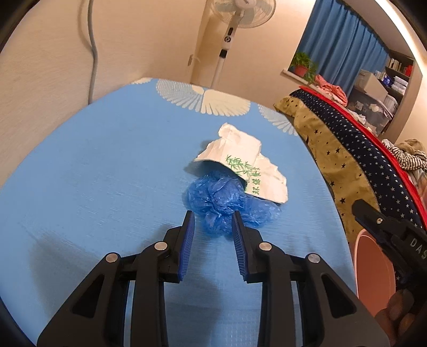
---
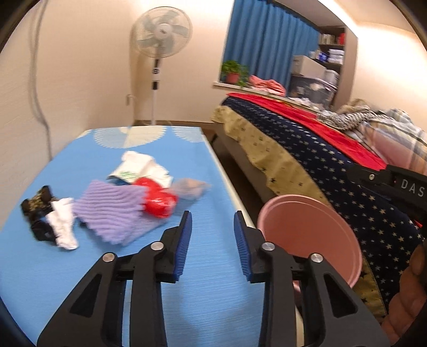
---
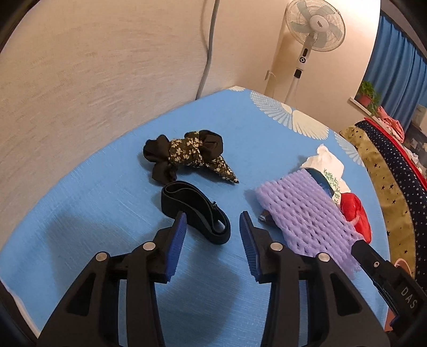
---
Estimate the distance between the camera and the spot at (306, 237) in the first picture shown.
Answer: Approximately 16.7 cm
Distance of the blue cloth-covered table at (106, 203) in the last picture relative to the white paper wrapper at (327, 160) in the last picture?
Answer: Approximately 30.0 cm
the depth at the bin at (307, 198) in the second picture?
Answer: Approximately 34.4 cm
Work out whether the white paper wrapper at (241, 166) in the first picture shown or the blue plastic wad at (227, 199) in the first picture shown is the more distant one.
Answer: The white paper wrapper
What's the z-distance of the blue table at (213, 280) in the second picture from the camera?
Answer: Approximately 16.7 cm
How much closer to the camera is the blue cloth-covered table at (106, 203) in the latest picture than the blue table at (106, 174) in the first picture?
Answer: 2.4 cm
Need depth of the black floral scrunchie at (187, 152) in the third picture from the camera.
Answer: Approximately 15.7 cm
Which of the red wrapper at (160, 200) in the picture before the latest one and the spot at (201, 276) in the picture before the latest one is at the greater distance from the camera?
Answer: The red wrapper at (160, 200) in the picture before the latest one
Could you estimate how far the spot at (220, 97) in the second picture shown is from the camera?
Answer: Approximately 151.2 cm
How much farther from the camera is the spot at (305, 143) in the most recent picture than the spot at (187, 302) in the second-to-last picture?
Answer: 17.4 cm
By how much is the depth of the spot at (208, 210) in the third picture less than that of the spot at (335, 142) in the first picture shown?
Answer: 36.1 cm
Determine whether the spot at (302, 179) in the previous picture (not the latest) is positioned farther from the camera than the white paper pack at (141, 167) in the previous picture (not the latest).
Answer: Yes
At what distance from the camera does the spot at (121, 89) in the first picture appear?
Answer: Approximately 29.7 cm
